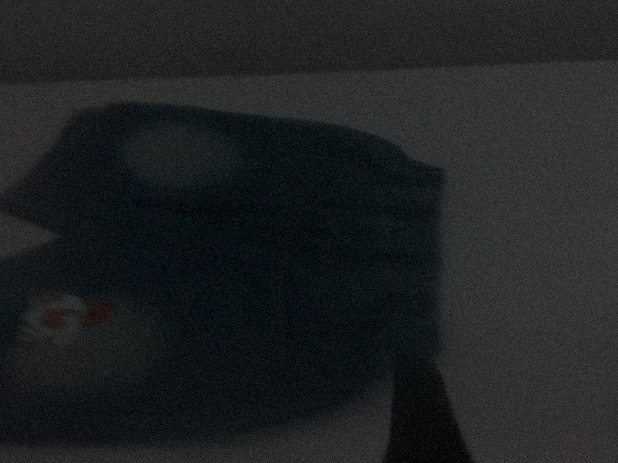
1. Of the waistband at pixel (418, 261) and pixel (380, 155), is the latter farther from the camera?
yes
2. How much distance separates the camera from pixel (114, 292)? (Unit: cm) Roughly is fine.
58 centimetres
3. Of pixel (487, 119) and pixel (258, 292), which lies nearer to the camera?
pixel (258, 292)
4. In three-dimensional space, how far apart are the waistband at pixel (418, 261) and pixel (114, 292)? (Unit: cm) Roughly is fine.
30 centimetres
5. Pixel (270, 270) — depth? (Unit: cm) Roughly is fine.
55 centimetres
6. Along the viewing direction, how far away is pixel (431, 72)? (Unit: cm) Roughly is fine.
74 centimetres
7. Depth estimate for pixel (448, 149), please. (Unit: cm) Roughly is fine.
65 centimetres
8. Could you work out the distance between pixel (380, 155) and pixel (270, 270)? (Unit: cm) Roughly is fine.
19 centimetres
